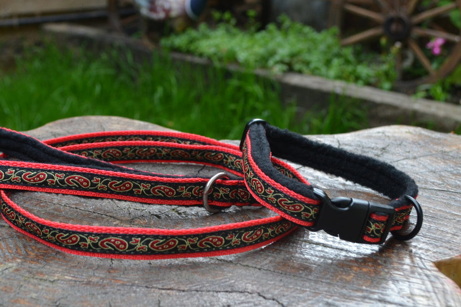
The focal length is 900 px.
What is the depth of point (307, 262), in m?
0.65
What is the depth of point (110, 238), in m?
0.65
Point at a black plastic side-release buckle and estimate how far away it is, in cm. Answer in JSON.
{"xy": [349, 217], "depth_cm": 64.7}
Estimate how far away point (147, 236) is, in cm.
64.5
